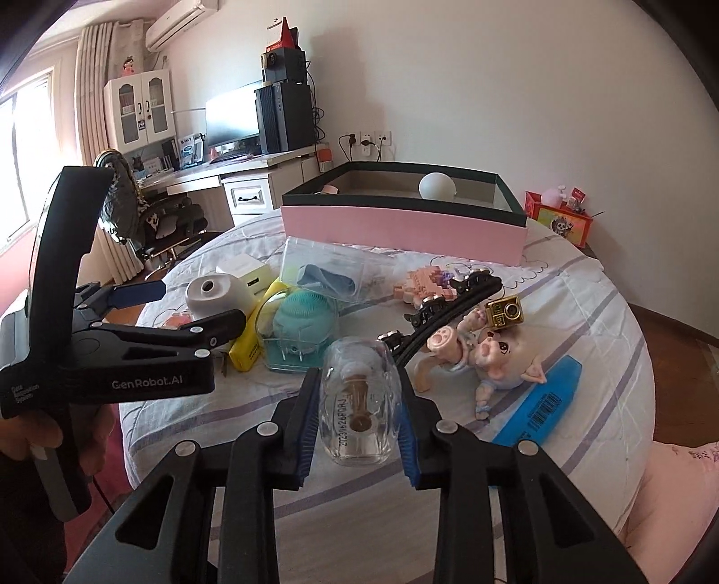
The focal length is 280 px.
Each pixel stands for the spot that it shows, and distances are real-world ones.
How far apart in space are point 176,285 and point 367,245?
22.5 cm

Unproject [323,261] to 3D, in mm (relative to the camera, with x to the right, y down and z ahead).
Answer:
(-19, -30, 174)

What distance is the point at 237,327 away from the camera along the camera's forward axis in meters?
0.162

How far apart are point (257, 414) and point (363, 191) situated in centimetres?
44.0

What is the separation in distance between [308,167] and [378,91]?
1.837 ft

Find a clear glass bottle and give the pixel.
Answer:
(360, 395)

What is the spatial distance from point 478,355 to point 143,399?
0.534ft

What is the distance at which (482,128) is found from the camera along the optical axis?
3.412 ft

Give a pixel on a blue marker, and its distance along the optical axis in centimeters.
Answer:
(539,404), 12.1 centimeters

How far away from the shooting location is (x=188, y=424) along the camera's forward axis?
136 mm

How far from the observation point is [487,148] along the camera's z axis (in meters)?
1.091

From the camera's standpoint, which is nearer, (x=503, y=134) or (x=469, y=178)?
(x=469, y=178)

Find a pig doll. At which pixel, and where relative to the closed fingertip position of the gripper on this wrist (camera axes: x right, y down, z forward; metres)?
[499, 355], offset (0.076, -0.011, 0.004)

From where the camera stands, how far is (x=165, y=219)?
1.441 meters

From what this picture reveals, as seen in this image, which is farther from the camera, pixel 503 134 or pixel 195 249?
pixel 195 249

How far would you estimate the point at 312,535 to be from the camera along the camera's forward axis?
3.58 inches

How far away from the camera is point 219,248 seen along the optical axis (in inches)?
12.98

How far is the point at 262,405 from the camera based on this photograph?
0.493ft

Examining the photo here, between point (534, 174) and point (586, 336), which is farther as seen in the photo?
point (534, 174)

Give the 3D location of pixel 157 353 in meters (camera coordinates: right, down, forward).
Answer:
(-0.090, 0.021, 0.102)
